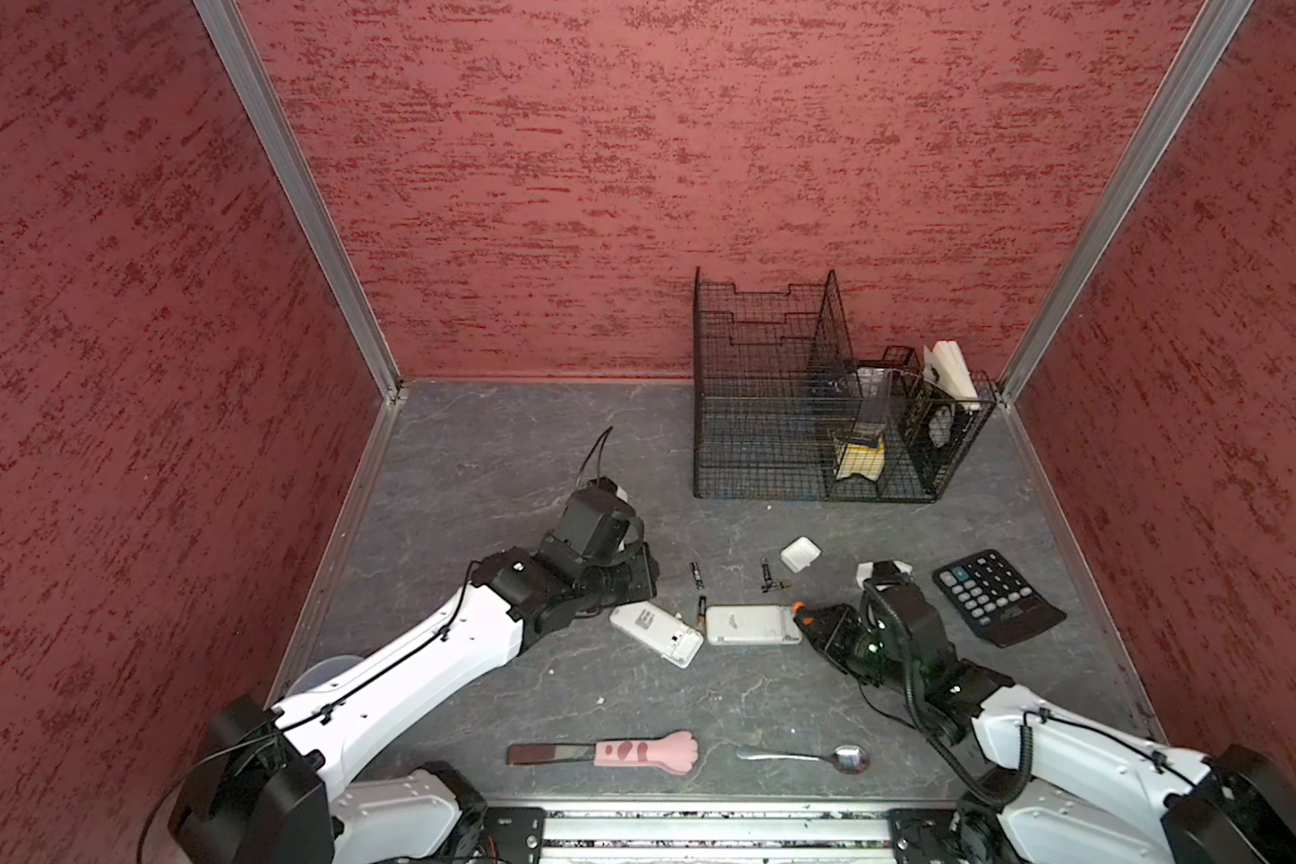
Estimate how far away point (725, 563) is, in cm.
99.3
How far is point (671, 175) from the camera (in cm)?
94.5
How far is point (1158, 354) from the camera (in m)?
0.91
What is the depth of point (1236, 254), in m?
0.78
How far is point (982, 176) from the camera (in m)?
0.96
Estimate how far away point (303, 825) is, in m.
0.41
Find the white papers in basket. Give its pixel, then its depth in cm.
(943, 364), 99.8 cm
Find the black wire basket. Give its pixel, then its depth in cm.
(784, 409), 120.5 cm
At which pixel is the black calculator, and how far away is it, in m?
(984, 587), 0.952 m
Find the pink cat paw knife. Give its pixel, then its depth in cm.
(677, 753), 79.6 cm
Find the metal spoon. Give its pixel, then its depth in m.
(852, 760), 0.790 m
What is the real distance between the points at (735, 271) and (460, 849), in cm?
87.5
